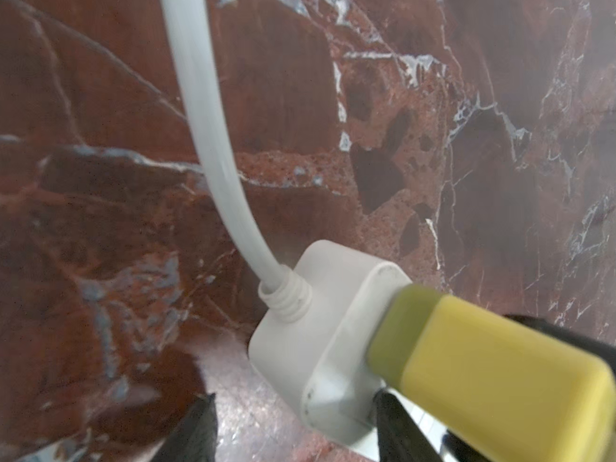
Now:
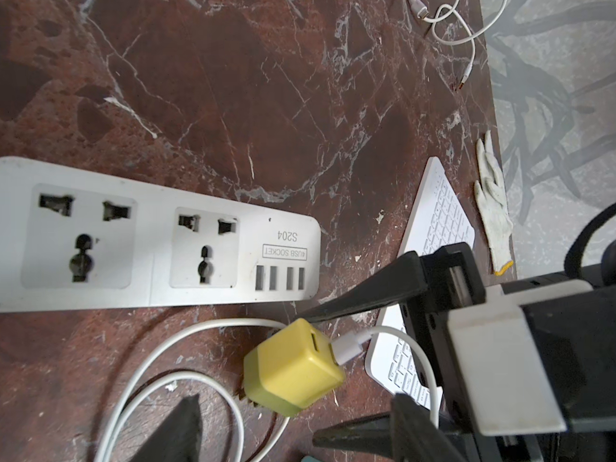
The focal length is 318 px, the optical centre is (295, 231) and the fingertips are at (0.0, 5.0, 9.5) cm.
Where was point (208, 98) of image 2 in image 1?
[484, 246]
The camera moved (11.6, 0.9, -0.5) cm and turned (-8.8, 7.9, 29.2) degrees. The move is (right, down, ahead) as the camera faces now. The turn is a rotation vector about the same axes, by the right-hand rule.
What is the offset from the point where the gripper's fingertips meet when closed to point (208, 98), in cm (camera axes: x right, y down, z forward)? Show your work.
In image 1: (484, 246)
Lens distortion: small
Without the rotation = (484, 246) rotated by (8.8, -7.9, -29.2) degrees = (407, 120)
Disparity in x = 407 - 208 = 199 px
Pixels from centre = 407 - 295 = 112 px
Depth = (focal length * move right - pixels from centre * move ahead) / disparity = (318 * 11.6 - 112 * (-0.5)) / 199 = (3688.8 - (-56)) / 199 = 3744.8 / 199 = 18.8 cm
Right of the camera ≈ -5.2 cm
Down from the camera ≈ -7.4 cm
Offset = (right, down, depth) - fingertips = (-5.2, -7.4, 18.8) - (0.0, 5.0, 9.5) = (-5.2, -12.4, 9.3) cm
Is that point where the fingertips would close? no
